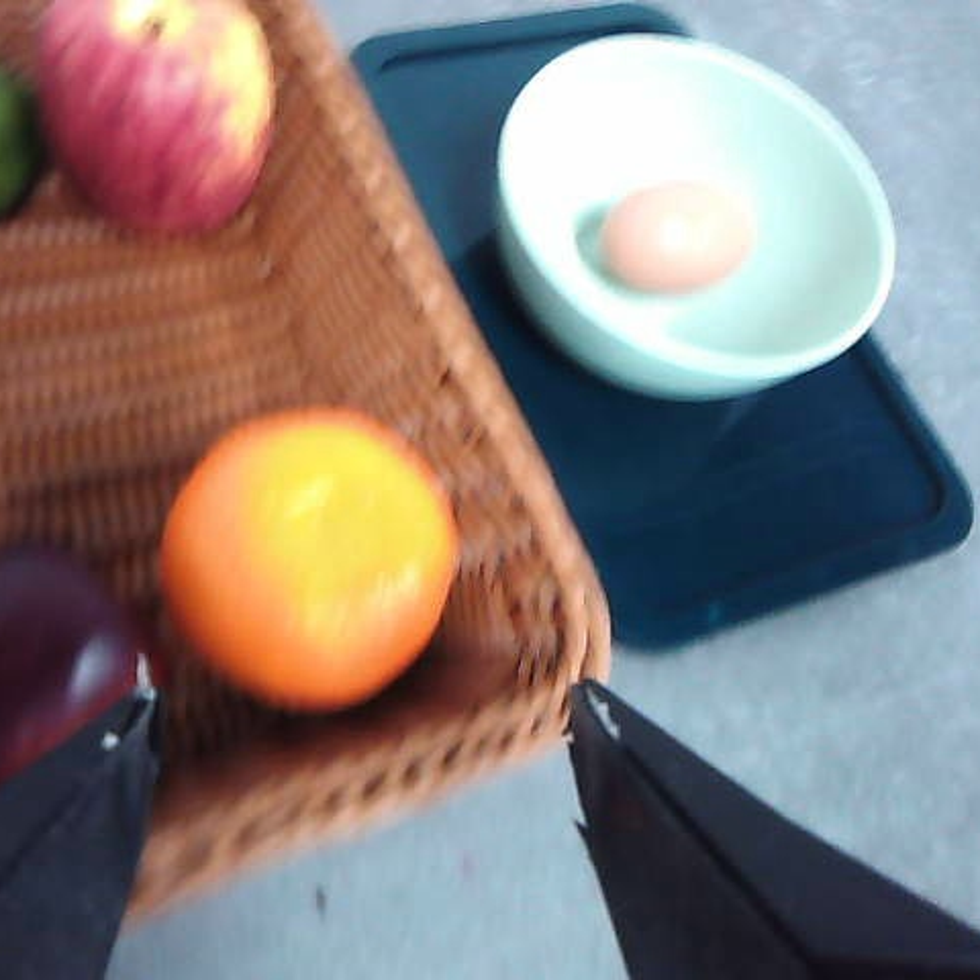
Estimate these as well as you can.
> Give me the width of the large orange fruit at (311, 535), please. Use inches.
3.0 in
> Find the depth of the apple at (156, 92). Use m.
0.263 m
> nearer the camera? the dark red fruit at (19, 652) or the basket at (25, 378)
The dark red fruit
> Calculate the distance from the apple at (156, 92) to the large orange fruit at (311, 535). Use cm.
13.6 cm
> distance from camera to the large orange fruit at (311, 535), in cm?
22.6 cm
